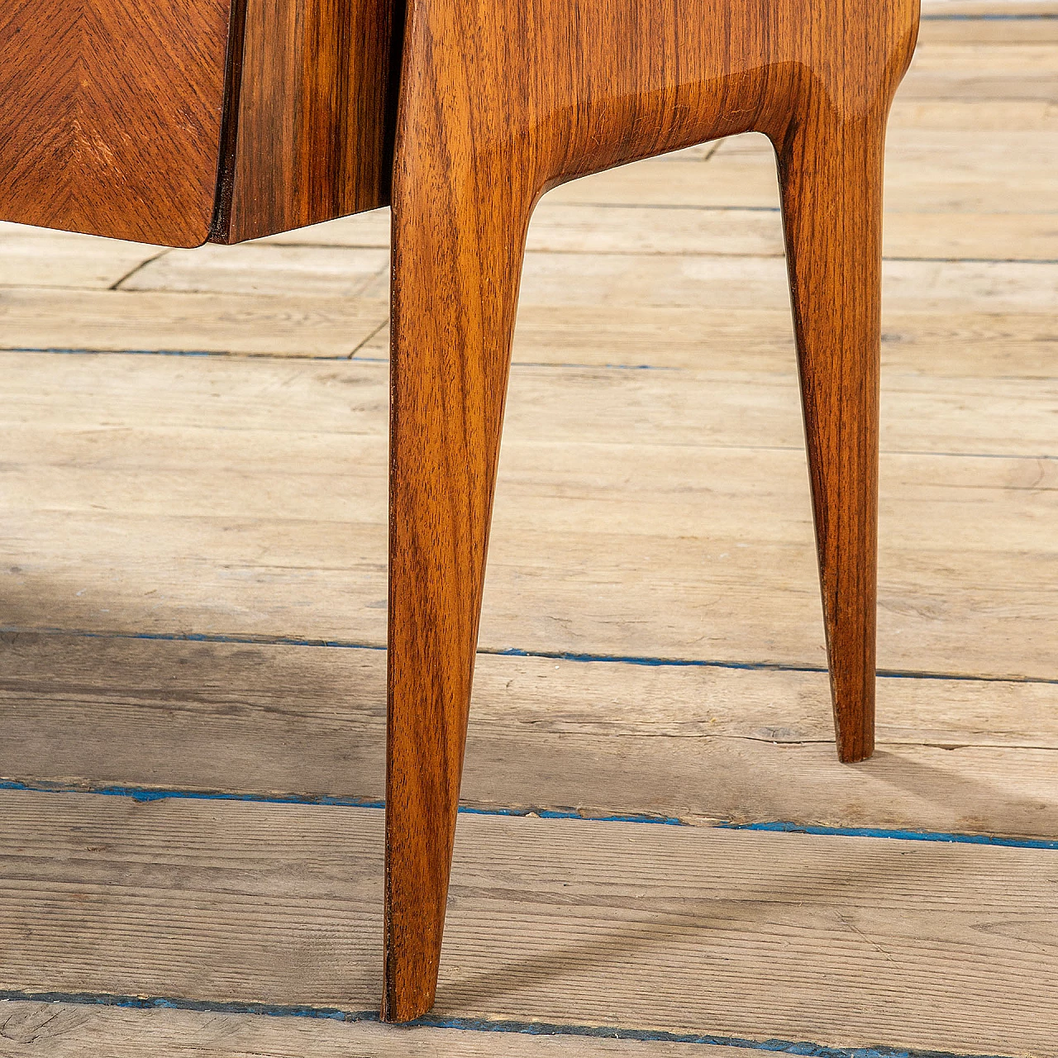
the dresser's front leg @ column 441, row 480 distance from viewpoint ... 91.4 cm
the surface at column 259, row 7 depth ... 84.2 cm
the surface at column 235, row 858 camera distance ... 107.5 cm
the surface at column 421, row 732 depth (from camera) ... 93.9 cm
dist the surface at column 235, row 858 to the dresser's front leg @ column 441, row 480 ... 27.5 cm
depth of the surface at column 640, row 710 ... 120.1 cm
